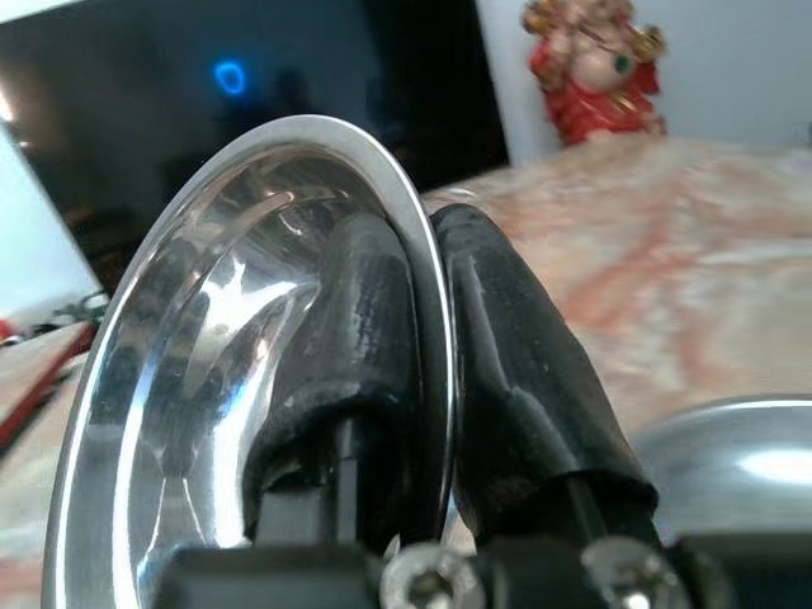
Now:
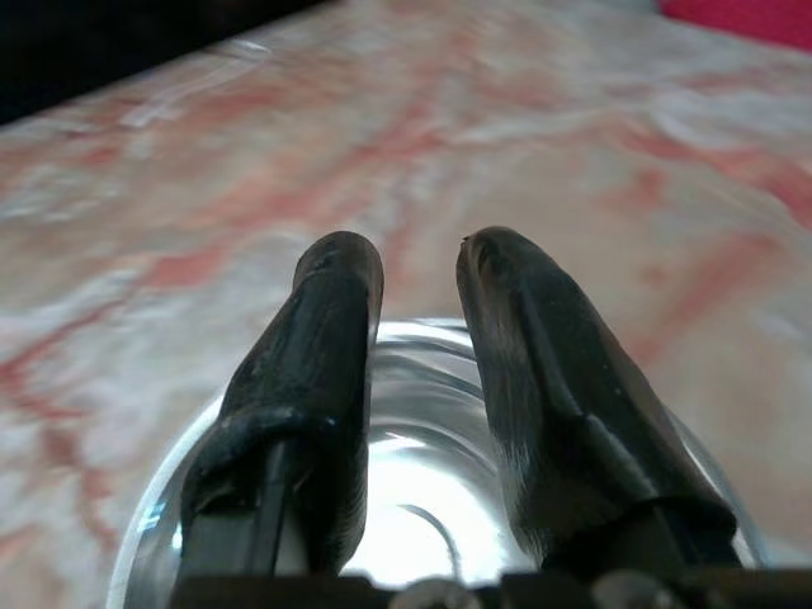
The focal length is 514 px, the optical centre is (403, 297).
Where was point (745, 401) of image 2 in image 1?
out of view
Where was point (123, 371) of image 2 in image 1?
hidden
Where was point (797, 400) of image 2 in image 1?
out of view
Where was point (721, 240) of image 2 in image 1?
out of view
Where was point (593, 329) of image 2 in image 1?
on the gripper
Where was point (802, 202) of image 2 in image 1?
out of view
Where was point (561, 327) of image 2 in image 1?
on the gripper
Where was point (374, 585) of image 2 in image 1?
on the gripper
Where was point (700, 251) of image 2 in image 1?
out of view
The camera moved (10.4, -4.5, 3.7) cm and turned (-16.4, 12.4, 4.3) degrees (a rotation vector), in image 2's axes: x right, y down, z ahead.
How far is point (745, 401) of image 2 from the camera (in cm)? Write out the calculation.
Same point in image 1: out of view, so can't triangulate
Estimated depth ≈ 19.4 cm
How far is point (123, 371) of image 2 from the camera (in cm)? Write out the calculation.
Same point in image 1: hidden, so can't triangulate
Estimated depth ≈ 27.5 cm
